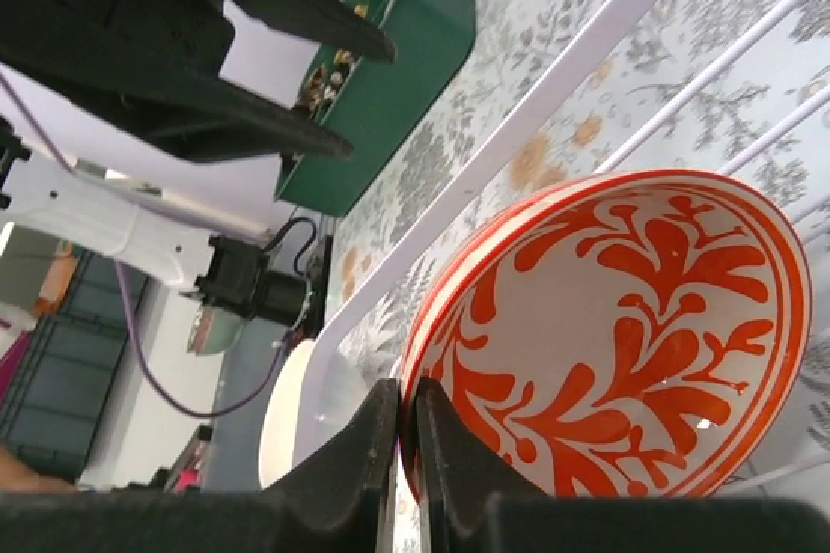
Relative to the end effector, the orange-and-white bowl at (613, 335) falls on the right.
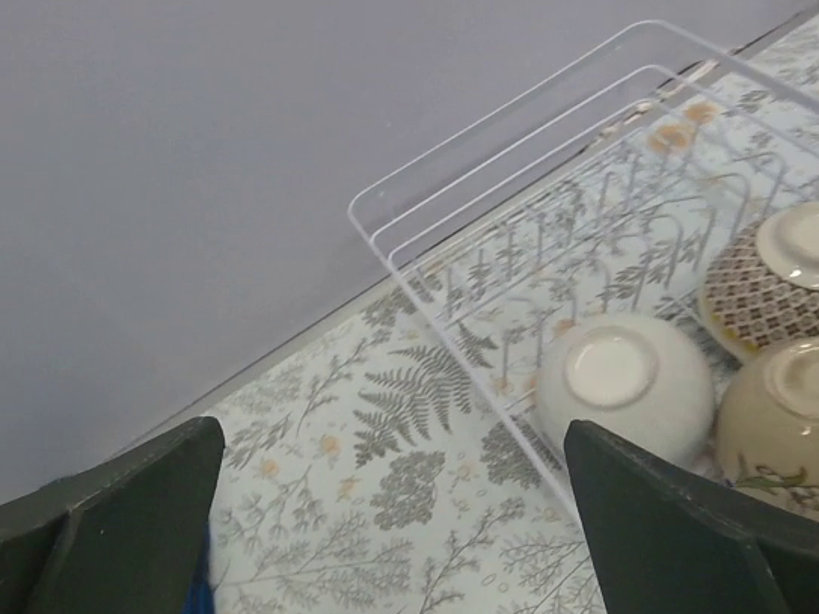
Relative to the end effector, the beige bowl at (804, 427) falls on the right.
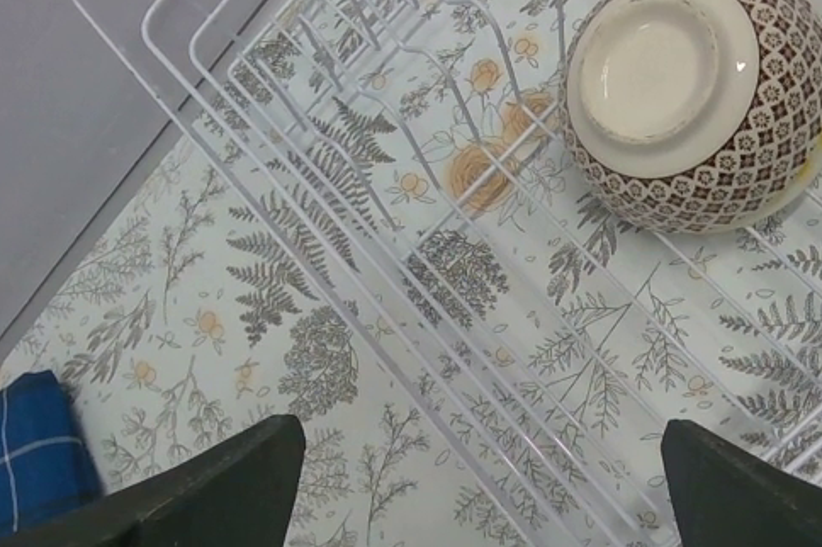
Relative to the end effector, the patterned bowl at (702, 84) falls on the right.
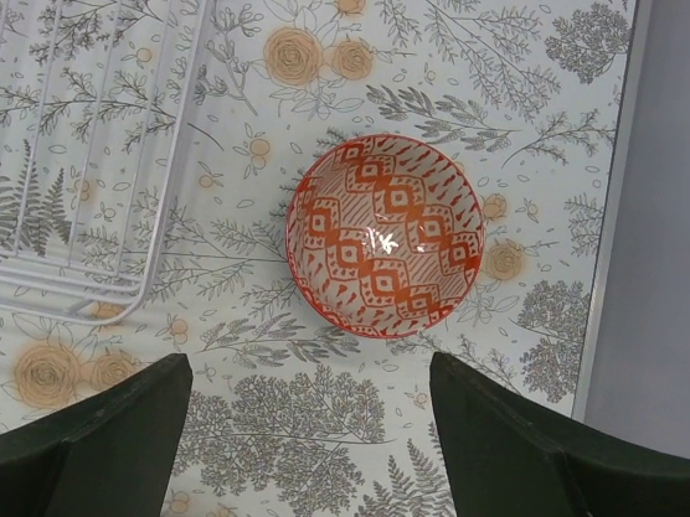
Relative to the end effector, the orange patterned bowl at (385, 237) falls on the right.
